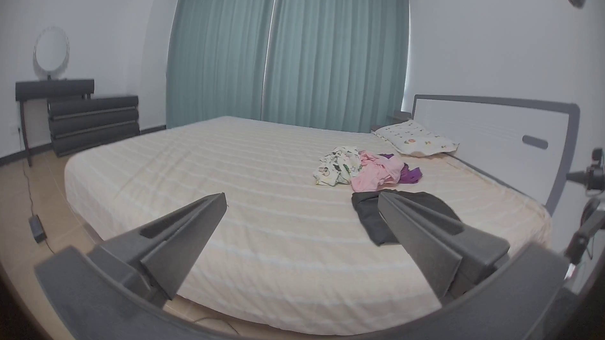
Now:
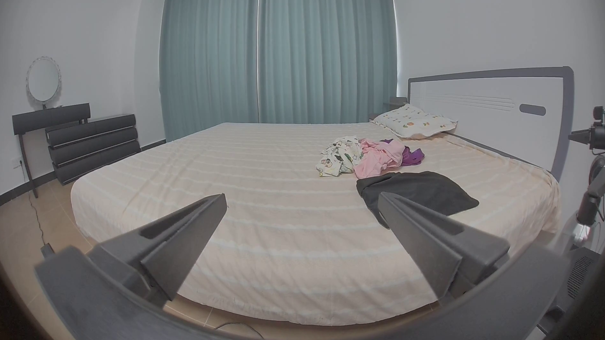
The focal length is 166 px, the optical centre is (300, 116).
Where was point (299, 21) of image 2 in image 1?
[313, 24]
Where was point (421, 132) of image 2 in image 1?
[421, 150]
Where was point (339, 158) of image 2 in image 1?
[337, 167]
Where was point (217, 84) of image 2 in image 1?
[224, 76]
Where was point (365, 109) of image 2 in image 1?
[368, 120]
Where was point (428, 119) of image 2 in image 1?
[430, 138]
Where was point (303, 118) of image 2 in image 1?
[305, 121]
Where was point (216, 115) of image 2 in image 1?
[219, 106]
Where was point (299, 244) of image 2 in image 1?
[288, 251]
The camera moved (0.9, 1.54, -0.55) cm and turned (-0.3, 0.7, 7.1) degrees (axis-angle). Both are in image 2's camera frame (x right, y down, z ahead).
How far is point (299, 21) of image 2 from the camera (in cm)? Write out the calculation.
Match in image 1: (313, 24)
Lens distortion: too large to triangulate
Depth ≈ 183.1 cm
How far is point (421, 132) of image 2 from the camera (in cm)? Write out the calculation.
Match in image 1: (421, 150)
Lens distortion: too large to triangulate
Depth ≈ 94.5 cm
